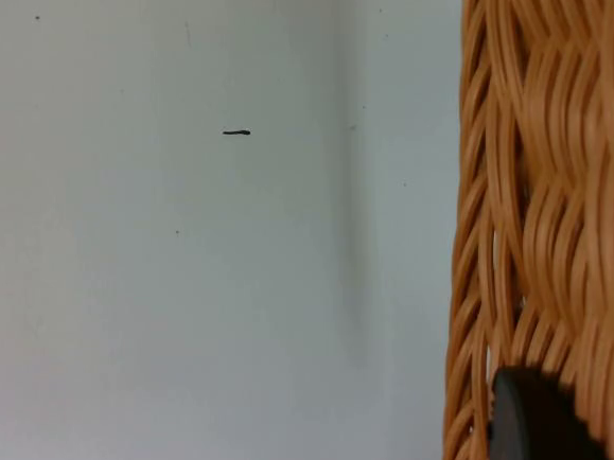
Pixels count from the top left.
Input: So how much further back is pixel column 522, row 141 than pixel column 608, row 250, then? Round it.
Output: 2 cm
Input: So how much further back is pixel column 249, row 254 than pixel column 546, row 280, then? Round it.
Output: 22 cm
Input: Give the depth of pixel column 249, row 356 relative to the camera. Round it.
Output: 33 cm
